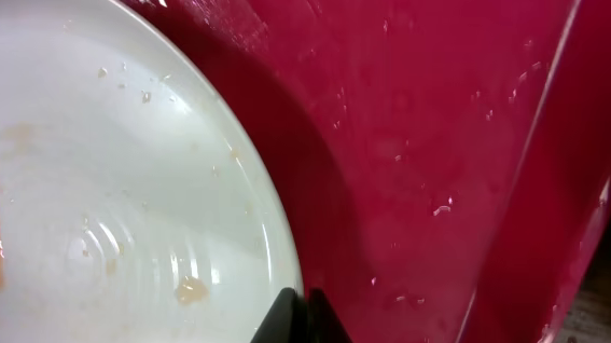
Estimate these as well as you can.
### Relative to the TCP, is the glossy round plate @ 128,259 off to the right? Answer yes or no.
no

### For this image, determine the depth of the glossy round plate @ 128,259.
0.114 meters

